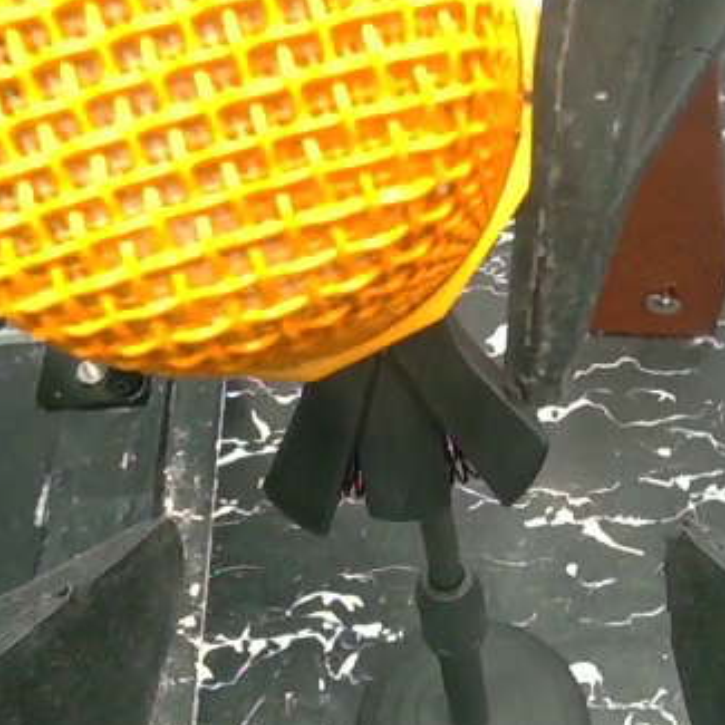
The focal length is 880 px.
The distance separating the microphone at x=199, y=126 from the fingertips is 9.6 cm.
